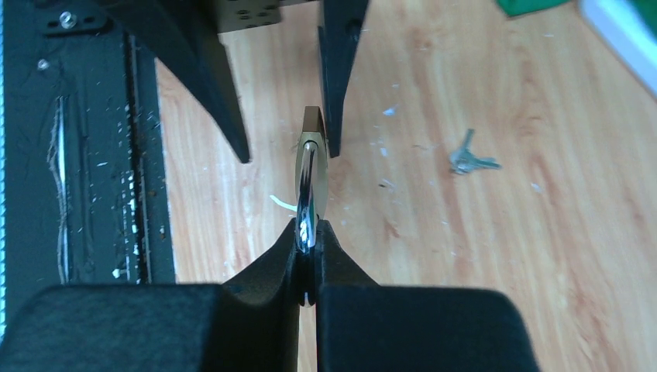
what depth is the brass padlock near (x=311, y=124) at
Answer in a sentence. The estimated depth of the brass padlock near (x=311, y=124) from the camera is 16.9 centimeters.
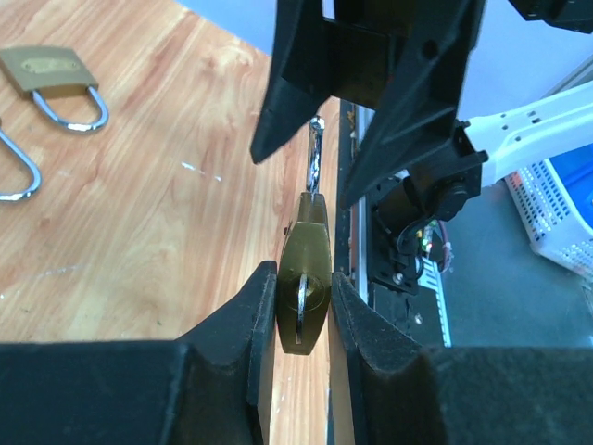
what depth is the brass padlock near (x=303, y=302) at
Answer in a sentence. The estimated depth of the brass padlock near (x=303, y=302) from the camera is 11.7 centimeters.
